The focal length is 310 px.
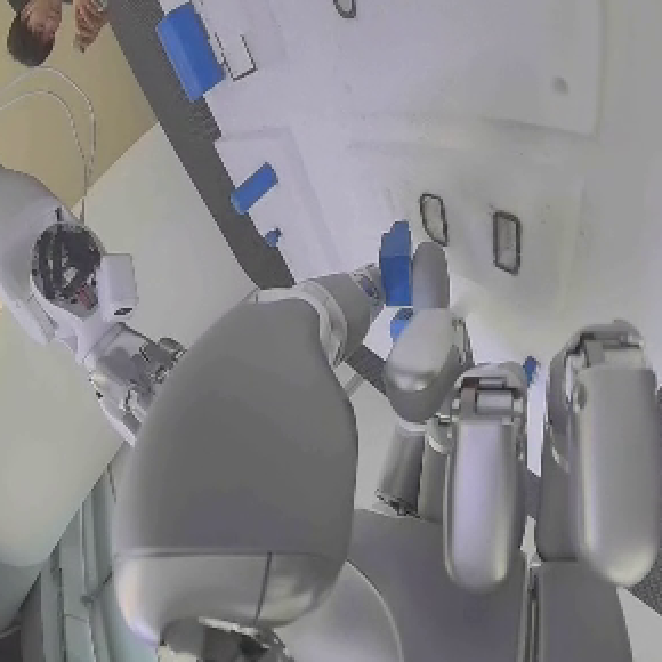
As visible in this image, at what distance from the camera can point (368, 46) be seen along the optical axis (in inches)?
3.91

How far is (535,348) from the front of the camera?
0.134m

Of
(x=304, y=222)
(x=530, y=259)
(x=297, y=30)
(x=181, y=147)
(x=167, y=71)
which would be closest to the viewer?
(x=530, y=259)

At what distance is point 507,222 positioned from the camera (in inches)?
3.91

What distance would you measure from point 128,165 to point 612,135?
1560mm

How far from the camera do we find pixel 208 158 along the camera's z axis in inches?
15.65

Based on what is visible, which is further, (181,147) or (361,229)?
(181,147)

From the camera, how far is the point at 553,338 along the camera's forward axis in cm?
11.9

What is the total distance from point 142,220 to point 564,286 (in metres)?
1.570

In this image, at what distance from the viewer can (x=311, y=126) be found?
0.557 feet

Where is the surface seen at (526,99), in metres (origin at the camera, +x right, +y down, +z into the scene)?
(0.054, -0.054, 0.068)

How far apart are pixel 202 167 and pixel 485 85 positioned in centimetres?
48.8

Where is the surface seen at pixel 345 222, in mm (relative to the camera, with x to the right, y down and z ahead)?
(10, -60, 209)

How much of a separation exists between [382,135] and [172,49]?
176 millimetres

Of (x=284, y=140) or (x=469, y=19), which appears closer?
(x=469, y=19)

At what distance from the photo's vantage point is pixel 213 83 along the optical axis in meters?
0.204

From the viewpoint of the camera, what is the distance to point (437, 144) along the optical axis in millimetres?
109

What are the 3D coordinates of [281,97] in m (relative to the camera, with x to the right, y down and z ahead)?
(-0.033, -0.118, 0.174)

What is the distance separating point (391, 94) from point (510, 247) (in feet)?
0.219

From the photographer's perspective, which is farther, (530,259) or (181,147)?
(181,147)

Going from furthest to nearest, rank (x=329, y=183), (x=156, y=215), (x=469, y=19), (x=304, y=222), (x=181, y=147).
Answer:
1. (x=156, y=215)
2. (x=181, y=147)
3. (x=304, y=222)
4. (x=329, y=183)
5. (x=469, y=19)

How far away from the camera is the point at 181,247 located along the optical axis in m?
1.448

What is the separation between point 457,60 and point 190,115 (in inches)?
15.03
